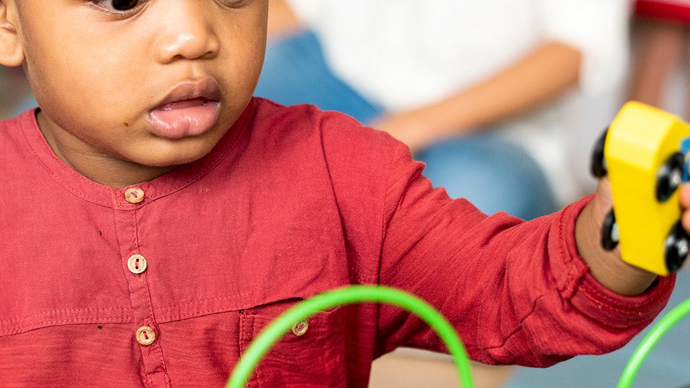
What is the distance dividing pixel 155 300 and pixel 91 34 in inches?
6.1

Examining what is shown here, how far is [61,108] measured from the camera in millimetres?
683

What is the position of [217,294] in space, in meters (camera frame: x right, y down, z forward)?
(-0.07, 0.06, 0.69)

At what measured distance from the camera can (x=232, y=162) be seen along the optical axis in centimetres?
73

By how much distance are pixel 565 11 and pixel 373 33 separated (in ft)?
0.85

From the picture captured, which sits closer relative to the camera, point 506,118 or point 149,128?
point 149,128

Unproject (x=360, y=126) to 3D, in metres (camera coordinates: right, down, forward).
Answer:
(0.01, -0.04, 0.76)

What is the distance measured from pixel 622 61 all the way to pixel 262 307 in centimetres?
97

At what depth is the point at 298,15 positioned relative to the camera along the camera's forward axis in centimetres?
172

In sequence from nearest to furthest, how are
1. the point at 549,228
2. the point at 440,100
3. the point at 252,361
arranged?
the point at 252,361
the point at 549,228
the point at 440,100

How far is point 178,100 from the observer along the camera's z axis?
0.65 m

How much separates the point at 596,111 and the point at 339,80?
69cm

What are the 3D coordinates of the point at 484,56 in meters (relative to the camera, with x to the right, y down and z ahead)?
(0.18, -0.18, 1.60)

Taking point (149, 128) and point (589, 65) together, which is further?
point (589, 65)

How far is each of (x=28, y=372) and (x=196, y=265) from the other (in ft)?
0.37

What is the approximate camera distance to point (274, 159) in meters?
0.74

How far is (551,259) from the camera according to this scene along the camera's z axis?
0.63 m

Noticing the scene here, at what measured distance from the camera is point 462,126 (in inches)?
58.1

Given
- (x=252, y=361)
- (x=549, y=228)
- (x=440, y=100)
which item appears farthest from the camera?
(x=440, y=100)

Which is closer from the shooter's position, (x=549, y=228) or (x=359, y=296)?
(x=359, y=296)

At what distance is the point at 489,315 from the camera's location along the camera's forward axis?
0.68 meters

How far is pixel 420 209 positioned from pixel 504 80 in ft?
2.59

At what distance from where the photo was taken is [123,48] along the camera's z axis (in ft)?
2.10
